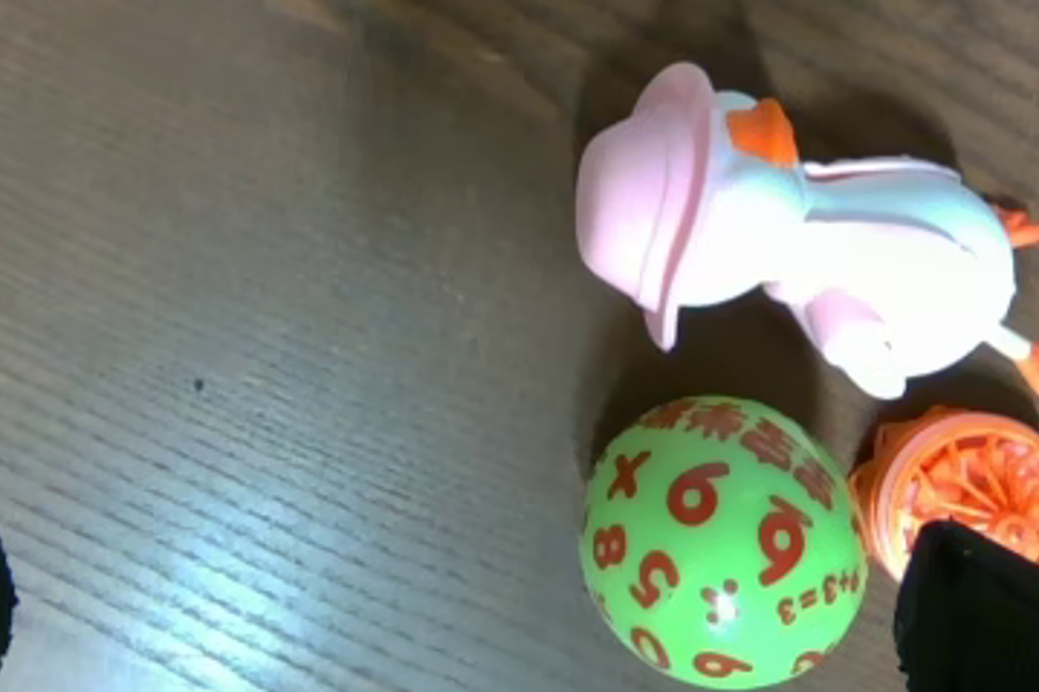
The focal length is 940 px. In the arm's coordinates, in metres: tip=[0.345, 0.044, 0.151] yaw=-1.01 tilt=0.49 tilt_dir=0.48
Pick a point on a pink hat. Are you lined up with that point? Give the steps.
Pink hat: at (641, 204)
Spot straight below the gripper: (407, 380)
Offset right in the image ≈ 0.053 m
Offset up in the image ≈ 0.046 m
Image right, in the arm's axes = (cos(yaw), sin(yaw)) = (cos(-1.01), sin(-1.01)) = (0.532, -0.847)
Image up, in the arm's axes = (-sin(yaw), cos(yaw)) = (0.847, 0.532)
Move = offset right × image right + offset up × image up = 0.053 × (0.532, -0.847) + 0.046 × (0.847, 0.532) = (0.067, -0.020) m
New position = tip + move = (0.345, 0.044) + (0.067, -0.020) = (0.412, 0.024) m
Length of the move = √(0.067² + (-0.020)²) = 0.070 m
Lined up (within 0.02 m)? 0.070 ≥ 0.02, so no
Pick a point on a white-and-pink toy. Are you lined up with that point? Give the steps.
White-and-pink toy: at (872, 241)
Spot straight below the gripper: (407, 380)
Offset right in the image ≈ 0.106 m
Offset up in the image ≈ 0.037 m
Image right, in the arm's axes = (cos(yaw), sin(yaw)) = (cos(-1.01), sin(-1.01)) = (0.532, -0.847)
Image up, in the arm's axes = (-sin(yaw), cos(yaw)) = (0.847, 0.532)
Move = offset right × image right + offset up × image up = 0.106 × (0.532, -0.847) + 0.037 × (0.847, 0.532) = (0.088, -0.070) m
New position = tip + move = (0.345, 0.044) + (0.088, -0.070) = (0.433, -0.026) m
Length of the move = √(0.088² + (-0.070)²) = 0.112 m
Lined up (within 0.02 m)? 0.112 ≥ 0.02, so no
